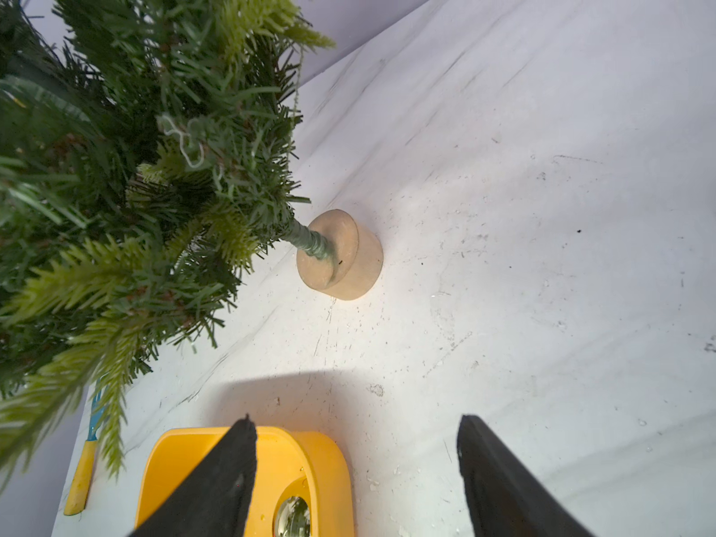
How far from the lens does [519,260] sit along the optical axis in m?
0.243

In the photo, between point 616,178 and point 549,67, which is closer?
point 616,178

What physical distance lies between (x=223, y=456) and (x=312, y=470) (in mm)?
173

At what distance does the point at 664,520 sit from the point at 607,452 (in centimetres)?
3.4

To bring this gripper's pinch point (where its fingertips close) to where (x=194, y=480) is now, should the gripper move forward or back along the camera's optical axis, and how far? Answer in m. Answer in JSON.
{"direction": "back", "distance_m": 0.027}

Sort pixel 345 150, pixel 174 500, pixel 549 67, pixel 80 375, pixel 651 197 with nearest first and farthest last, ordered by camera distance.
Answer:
1. pixel 174 500
2. pixel 80 375
3. pixel 651 197
4. pixel 549 67
5. pixel 345 150

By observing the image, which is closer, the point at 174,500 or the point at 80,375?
the point at 174,500

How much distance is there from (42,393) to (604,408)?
0.898 ft

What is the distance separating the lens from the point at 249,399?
0.364 m

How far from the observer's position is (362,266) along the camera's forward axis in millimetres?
286

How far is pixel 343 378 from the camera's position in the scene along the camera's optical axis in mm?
301

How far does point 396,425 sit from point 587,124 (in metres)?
0.279

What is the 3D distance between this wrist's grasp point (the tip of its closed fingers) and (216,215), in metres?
0.107

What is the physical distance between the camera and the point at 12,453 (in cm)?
7.4

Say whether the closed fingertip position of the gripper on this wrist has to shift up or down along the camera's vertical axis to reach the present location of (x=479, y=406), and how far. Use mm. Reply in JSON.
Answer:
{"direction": "down", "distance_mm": 49}

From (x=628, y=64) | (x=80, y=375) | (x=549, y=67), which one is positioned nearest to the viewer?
(x=80, y=375)

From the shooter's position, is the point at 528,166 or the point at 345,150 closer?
the point at 528,166

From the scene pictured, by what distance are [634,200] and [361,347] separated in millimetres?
240

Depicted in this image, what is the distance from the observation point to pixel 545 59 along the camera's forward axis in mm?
274

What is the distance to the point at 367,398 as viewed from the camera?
0.283m

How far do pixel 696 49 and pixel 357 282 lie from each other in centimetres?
30.0

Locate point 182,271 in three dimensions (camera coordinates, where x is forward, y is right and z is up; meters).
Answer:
(0.118, -0.070, -0.001)

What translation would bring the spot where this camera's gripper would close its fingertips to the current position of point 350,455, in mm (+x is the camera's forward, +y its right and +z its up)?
(181, -6, -110)

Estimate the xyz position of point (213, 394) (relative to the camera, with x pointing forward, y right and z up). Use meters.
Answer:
(0.402, -0.194, -0.157)

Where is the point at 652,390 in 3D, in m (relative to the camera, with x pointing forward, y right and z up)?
(0.186, 0.178, -0.069)

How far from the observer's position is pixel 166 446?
0.332 m

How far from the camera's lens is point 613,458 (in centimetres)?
18.7
